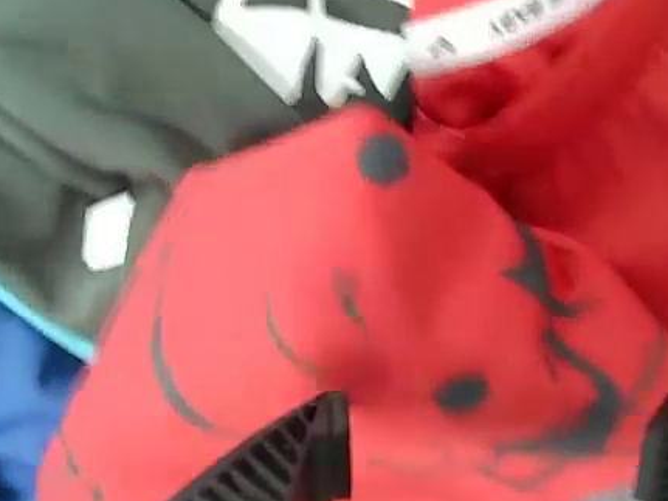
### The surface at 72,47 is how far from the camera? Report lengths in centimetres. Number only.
15.0

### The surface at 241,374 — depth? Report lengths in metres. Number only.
0.121

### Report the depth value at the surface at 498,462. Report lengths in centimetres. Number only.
14.3

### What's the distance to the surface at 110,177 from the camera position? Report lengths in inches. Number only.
6.3

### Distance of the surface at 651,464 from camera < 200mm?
Yes

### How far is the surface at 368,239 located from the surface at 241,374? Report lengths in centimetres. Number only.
3.2

